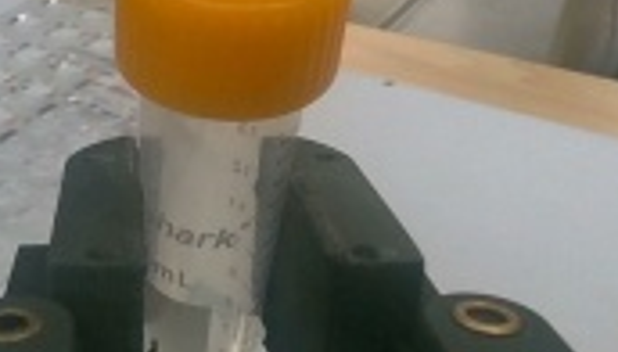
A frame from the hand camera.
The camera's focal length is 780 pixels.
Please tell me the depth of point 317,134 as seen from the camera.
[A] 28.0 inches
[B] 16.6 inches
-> B
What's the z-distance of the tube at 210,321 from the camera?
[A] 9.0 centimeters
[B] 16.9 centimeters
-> A
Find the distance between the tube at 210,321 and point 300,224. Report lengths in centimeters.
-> 1.6 centimeters
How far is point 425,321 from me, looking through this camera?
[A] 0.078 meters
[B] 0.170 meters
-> A
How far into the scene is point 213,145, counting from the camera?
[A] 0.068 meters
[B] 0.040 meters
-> A
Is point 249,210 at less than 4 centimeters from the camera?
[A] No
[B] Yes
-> A
